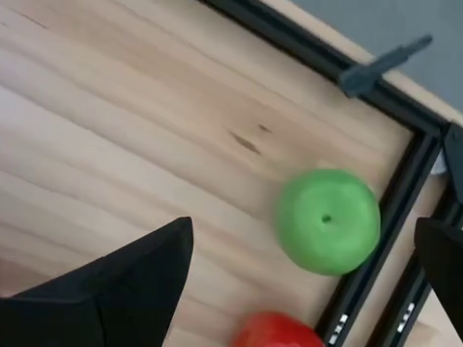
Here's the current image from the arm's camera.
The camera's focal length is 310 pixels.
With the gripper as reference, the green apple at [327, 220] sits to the right.
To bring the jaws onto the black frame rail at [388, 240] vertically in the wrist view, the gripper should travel 0.096 meters down.
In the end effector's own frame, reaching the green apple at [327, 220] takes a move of 0.023 meters right, 0.051 meters down and 0.096 meters forward.
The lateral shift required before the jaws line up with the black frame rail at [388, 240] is 0.087 meters right.
